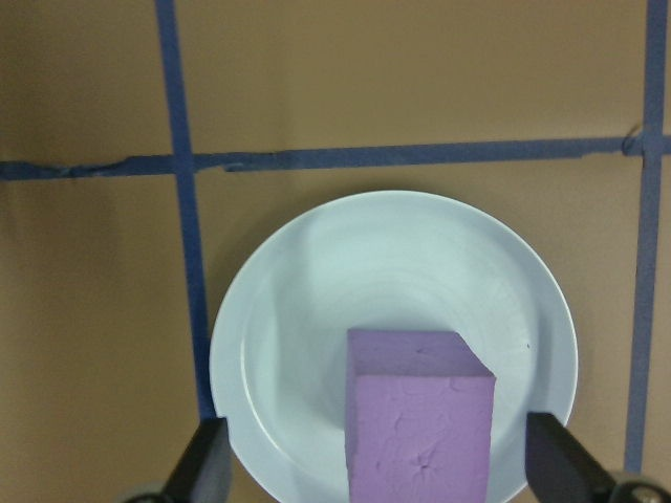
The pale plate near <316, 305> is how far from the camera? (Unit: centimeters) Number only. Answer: 26.0
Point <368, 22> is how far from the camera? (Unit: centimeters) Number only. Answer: 24.2
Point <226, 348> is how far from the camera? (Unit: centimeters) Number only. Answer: 26.2
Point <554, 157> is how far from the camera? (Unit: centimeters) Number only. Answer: 25.1
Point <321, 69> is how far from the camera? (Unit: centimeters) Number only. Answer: 24.6
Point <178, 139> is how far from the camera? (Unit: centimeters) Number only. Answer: 25.3
